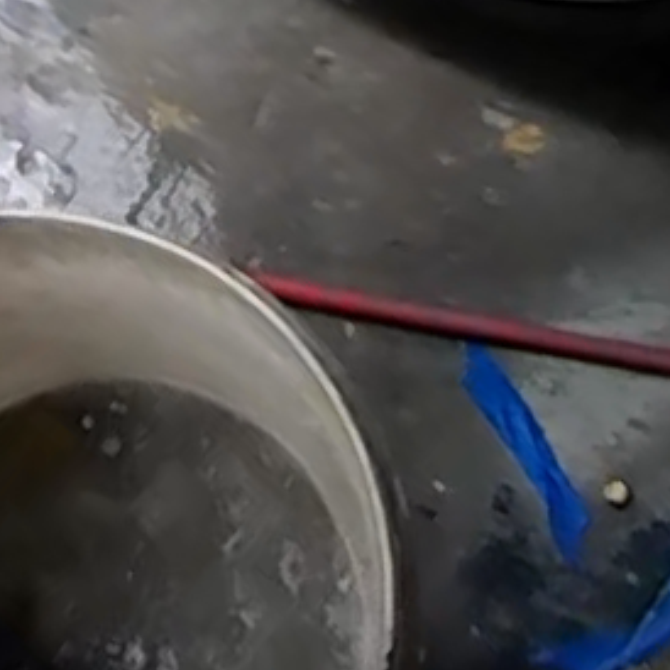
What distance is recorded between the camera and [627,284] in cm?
89.7

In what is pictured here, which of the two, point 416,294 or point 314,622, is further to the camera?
point 416,294

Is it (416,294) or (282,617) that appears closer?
(282,617)

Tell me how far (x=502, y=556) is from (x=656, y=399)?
0.14m

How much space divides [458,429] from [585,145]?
21.0cm

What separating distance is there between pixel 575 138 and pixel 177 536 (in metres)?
0.39

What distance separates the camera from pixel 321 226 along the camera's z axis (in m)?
0.92

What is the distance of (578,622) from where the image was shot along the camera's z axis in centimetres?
83.4

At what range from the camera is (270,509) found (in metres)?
0.73

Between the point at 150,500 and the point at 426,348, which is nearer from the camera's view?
the point at 150,500

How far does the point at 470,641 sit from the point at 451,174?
297 millimetres

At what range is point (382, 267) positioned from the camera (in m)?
0.92

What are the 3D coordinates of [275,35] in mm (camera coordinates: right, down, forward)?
(-41, -206, 941)

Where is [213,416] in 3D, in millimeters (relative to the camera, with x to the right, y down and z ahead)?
(-64, 43, 745)

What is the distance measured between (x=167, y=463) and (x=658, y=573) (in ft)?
1.00

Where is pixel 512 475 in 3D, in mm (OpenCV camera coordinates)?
(109, 85, 865)

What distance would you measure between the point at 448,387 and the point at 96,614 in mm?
273

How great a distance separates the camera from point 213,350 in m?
0.65

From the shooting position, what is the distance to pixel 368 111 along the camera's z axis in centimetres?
93.0

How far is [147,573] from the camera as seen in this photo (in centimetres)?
72.9

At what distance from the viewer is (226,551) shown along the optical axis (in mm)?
730
